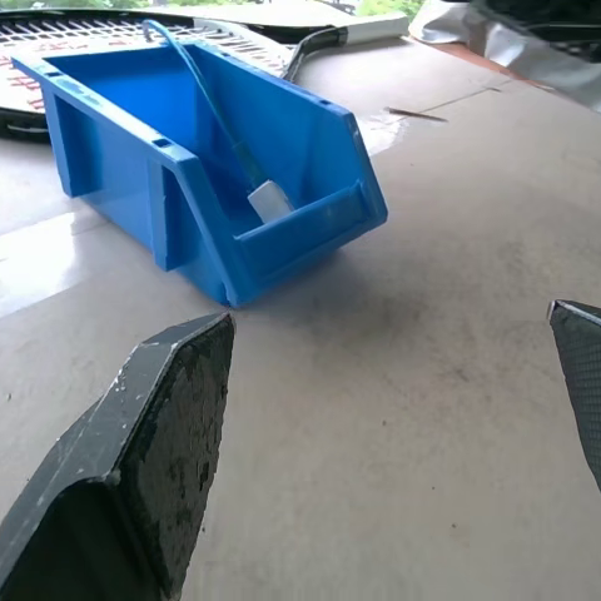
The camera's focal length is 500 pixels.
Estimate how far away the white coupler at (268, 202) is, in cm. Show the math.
True size ~ 1.8 cm
Edges: (255, 211), (283, 194)
Size in the image = sqrt((283 - 255)**2 + (211 - 194)**2) = 33 px
Distance from the camera = focal length * true size / size in the image = 500 * 1.8 / 33 = 27.3 cm
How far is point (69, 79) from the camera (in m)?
0.222
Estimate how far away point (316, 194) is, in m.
0.270
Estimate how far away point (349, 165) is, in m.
0.251
